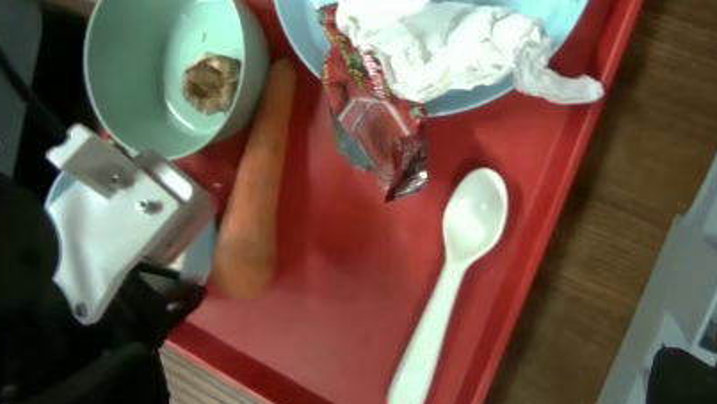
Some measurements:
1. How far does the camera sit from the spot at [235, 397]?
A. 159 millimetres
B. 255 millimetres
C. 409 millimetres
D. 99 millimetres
C
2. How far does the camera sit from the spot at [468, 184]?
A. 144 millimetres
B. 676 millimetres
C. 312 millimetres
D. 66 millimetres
C
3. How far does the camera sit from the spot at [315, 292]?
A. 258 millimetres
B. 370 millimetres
B
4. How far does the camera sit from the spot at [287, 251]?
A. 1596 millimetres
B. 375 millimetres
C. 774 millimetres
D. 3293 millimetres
B
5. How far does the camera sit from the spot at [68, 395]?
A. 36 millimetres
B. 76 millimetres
B
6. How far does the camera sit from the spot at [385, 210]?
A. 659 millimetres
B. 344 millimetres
B
